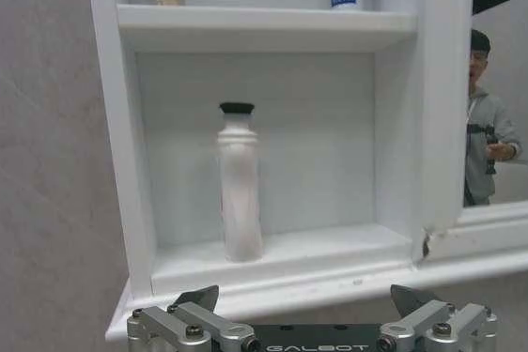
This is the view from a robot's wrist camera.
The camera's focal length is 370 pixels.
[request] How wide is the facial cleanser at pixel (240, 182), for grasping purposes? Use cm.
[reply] 3.5 centimeters.
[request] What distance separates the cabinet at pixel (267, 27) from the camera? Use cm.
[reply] 32.0 centimeters.
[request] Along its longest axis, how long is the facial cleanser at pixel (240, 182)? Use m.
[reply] 0.149 meters.
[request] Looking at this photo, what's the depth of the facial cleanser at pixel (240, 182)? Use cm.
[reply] 34.3 centimeters.
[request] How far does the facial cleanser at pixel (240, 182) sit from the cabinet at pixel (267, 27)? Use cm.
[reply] 13.7 centimeters.
